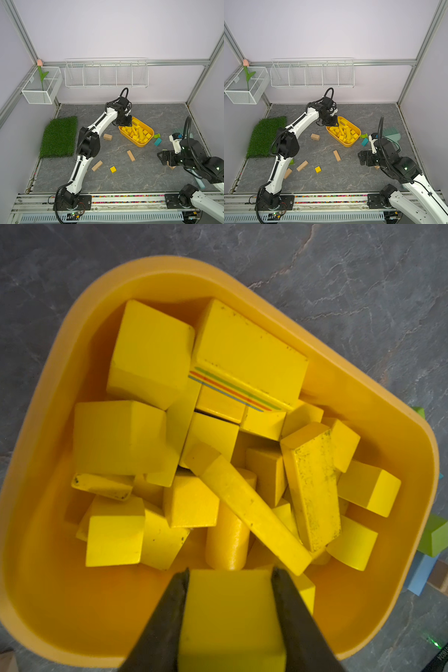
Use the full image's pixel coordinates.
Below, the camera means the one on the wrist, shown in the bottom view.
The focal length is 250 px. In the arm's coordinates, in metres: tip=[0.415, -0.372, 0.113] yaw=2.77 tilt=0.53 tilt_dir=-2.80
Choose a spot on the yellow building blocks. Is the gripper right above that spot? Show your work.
Yellow building blocks: at (118, 436)
Where the gripper would land: (184, 524)
Offset right in the picture: about -0.033 m
Offset up in the picture: about 0.052 m
Picture right, in the arm's axes = (cos(yaw), sin(yaw)) = (cos(2.77), sin(2.77)) = (-0.932, 0.363)
Picture up, in the arm's axes = (-sin(yaw), cos(yaw)) = (-0.363, -0.932)
Move = offset right * picture right + offset up * picture up = -0.033 * (-0.932, 0.363) + 0.052 * (-0.363, -0.932) = (0.012, -0.060) m
New position = tip + move = (0.415, -0.372) + (0.012, -0.060) = (0.427, -0.432) m
Distance to move = sqrt(0.012^2 + (-0.060)^2) = 0.061 m
Lined up (within 0.02 m)? 0.061 >= 0.02, so no
